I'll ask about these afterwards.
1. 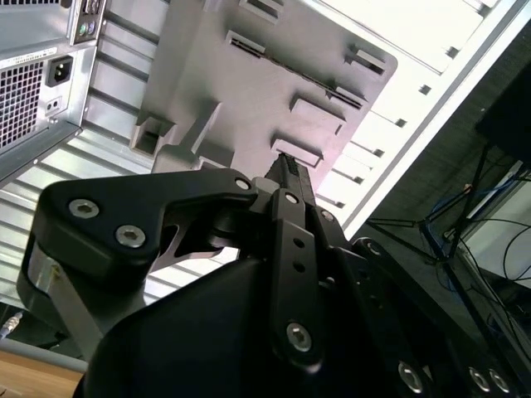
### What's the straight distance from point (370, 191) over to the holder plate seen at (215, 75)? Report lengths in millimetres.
224

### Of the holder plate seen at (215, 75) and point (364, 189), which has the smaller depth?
holder plate seen at (215, 75)

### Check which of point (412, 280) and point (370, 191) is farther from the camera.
point (370, 191)

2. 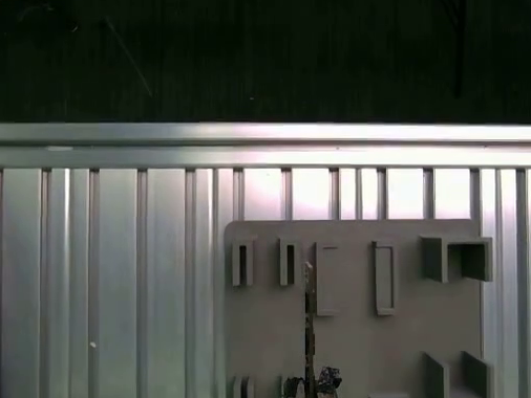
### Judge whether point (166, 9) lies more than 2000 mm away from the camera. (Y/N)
N.

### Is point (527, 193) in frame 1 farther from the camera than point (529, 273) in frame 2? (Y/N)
Y.

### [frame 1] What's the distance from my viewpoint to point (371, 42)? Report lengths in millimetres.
308

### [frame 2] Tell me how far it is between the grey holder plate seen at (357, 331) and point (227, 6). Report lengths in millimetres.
1103

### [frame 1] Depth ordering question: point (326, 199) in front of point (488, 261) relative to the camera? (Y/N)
Y.

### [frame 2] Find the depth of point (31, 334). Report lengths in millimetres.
338

